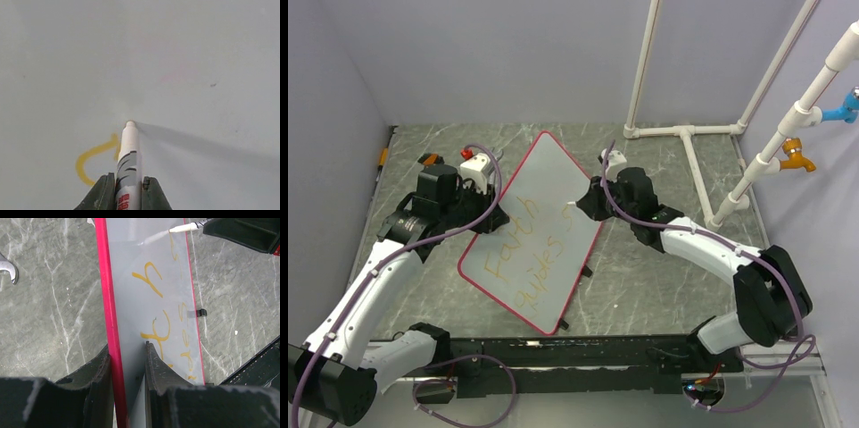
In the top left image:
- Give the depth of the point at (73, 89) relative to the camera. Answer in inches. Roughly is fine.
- The camera is 7 in from the point at (73, 89).
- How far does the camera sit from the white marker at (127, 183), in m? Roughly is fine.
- About 0.13 m from the camera.
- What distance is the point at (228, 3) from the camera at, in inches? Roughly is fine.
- The camera is 7 in from the point at (228, 3).
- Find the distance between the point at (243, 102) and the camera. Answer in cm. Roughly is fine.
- That's 19 cm.
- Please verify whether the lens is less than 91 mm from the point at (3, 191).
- no
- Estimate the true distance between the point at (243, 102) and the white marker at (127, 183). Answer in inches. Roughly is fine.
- It's about 4 in.
